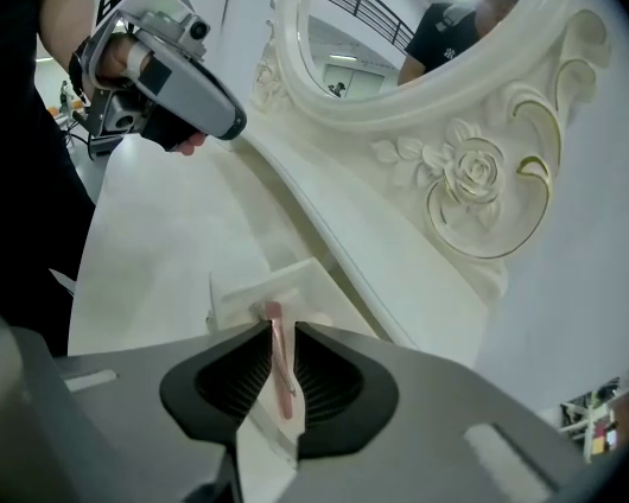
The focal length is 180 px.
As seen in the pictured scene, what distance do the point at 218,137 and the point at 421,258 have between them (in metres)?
0.221

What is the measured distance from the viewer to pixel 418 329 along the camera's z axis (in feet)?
0.420

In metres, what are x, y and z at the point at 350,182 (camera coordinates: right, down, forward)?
(0.056, -0.102, 0.256)

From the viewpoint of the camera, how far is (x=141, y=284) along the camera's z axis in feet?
0.504

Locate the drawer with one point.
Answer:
[247, 292]

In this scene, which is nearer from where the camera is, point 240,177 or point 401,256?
point 401,256

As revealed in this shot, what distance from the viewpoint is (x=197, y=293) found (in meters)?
0.173

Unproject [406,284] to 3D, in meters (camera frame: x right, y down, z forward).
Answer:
(0.082, 0.030, 0.155)

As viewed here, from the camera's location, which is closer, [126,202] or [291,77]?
[126,202]

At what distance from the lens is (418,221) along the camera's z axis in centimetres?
21.5

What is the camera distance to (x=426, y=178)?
0.190m

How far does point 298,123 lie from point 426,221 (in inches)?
11.98

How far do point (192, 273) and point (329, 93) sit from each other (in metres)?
0.380

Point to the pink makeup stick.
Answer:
(283,383)

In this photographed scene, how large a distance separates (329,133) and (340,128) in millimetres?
32

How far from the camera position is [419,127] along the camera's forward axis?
0.558 ft

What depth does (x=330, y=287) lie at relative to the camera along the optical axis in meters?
0.171

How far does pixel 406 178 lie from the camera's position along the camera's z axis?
8.25 inches

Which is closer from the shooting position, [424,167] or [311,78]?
[424,167]
